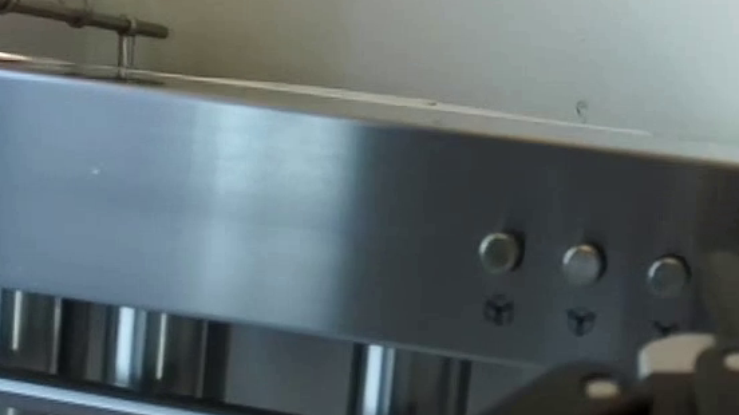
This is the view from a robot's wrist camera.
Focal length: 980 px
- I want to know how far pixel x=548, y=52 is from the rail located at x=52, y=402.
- Around 0.487 metres
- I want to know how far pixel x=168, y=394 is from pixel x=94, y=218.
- Around 0.056 metres
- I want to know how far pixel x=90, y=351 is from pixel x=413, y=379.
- Around 0.092 metres
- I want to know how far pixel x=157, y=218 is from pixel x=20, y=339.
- Around 0.076 metres
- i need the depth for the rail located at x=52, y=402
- Around 0.273 metres
